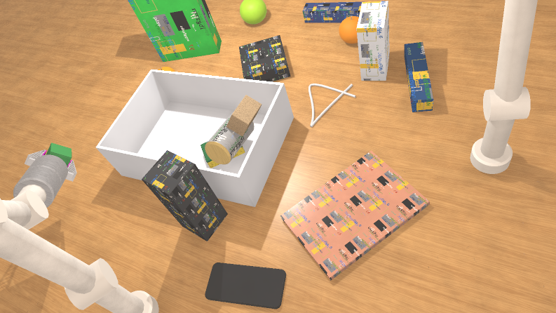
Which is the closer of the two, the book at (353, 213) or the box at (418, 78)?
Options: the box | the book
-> the book
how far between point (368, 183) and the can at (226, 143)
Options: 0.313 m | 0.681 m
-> 0.313 m
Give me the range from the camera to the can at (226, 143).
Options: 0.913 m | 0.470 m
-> 0.913 m
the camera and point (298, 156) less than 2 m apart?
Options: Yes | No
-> Yes
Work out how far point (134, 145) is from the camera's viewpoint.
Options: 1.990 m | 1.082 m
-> 1.082 m
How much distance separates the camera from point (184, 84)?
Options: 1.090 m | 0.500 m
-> 1.090 m
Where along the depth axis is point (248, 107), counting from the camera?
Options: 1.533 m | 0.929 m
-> 0.929 m
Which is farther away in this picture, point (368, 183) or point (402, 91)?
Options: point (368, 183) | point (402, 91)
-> point (402, 91)
